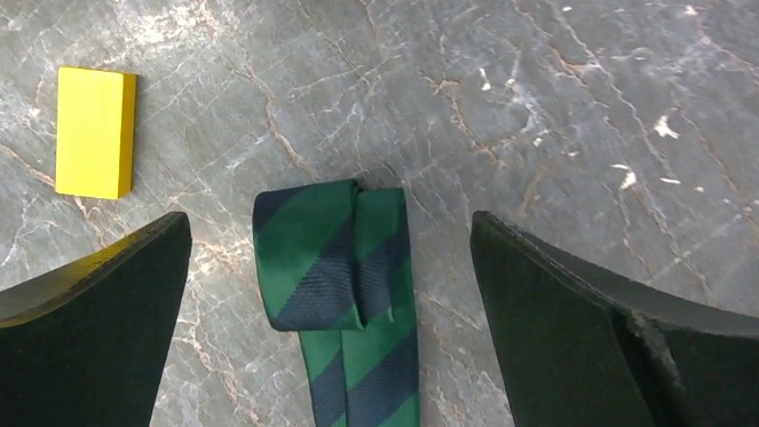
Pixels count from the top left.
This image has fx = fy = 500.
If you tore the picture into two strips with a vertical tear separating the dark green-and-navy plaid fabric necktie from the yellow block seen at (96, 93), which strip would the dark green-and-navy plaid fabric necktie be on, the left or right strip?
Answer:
Right
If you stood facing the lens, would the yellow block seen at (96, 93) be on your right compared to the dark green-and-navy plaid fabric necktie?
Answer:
Yes
